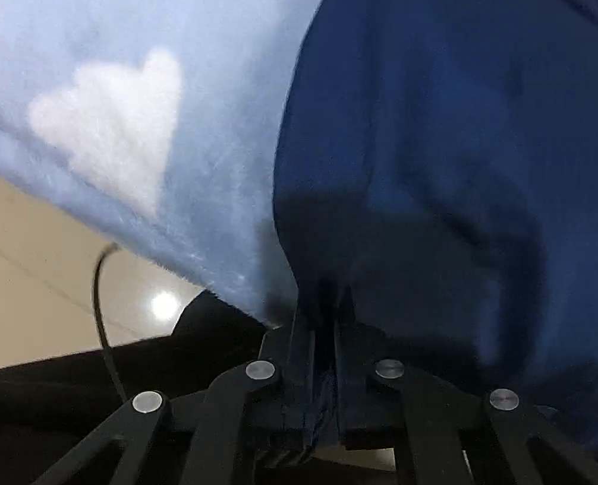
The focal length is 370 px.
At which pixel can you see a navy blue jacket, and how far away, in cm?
(506, 101), 12.3 cm

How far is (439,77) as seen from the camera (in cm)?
12.3

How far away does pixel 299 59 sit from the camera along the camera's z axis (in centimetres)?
12.2

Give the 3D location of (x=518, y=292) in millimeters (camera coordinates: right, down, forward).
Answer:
(82, 21, 120)

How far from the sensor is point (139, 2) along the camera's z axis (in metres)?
0.126

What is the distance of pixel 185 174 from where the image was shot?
132 mm

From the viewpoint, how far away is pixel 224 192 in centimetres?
13.3

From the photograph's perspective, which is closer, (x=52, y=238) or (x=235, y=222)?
(x=235, y=222)

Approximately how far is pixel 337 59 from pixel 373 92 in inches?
0.70

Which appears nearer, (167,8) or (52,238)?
(167,8)

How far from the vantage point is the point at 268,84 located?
0.128 meters

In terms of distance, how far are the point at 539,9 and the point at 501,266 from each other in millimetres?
149

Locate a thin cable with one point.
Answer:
(97, 310)

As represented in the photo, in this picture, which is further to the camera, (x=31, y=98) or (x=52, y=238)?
(x=52, y=238)

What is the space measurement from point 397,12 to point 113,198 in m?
0.139

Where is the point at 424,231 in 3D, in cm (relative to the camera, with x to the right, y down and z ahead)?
(4.4, -0.3, 12.3)

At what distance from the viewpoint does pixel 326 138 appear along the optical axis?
0.392ft

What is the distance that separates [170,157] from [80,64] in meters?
0.065

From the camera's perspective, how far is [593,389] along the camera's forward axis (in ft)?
0.406
